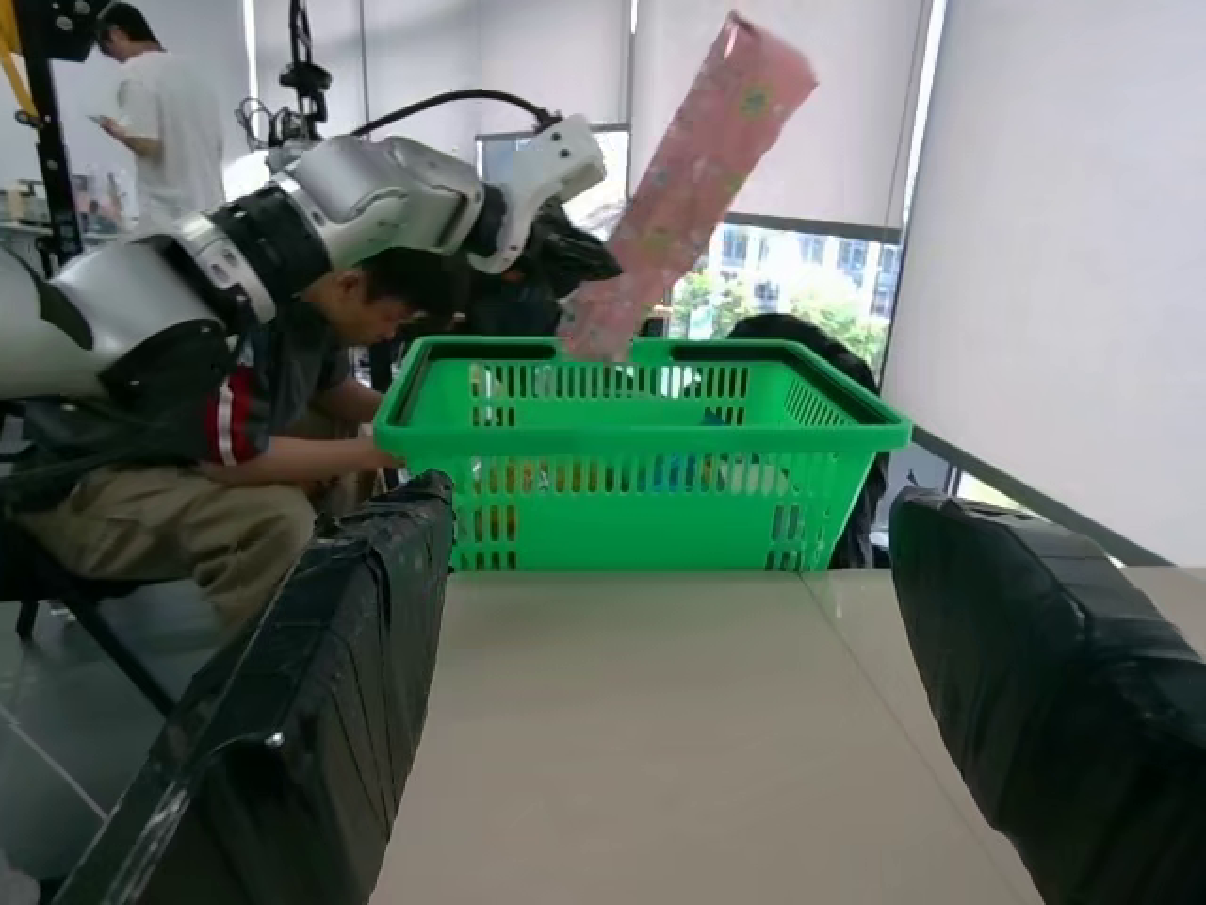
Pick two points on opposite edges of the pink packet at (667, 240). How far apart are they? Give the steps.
Actual size: about 25.8 cm
Edge pixels: (601, 360), (778, 40)
Size in pixels = sqrt((778 - 601)^2 + (360 - 40)^2) = 366 px
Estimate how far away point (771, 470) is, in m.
0.58
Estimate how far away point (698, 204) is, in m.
0.50
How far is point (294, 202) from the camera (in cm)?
37.7
